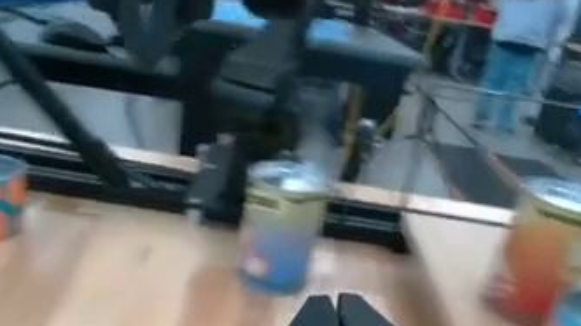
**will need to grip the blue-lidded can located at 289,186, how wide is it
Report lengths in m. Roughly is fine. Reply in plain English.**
The width of the blue-lidded can located at 289,186 is 0.06 m.

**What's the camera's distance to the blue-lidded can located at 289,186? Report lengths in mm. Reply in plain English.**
Relative to the camera, the blue-lidded can located at 289,186 sits at a depth of 466 mm.

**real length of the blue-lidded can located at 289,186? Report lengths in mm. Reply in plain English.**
The physical length of the blue-lidded can located at 289,186 comes to roughly 115 mm.

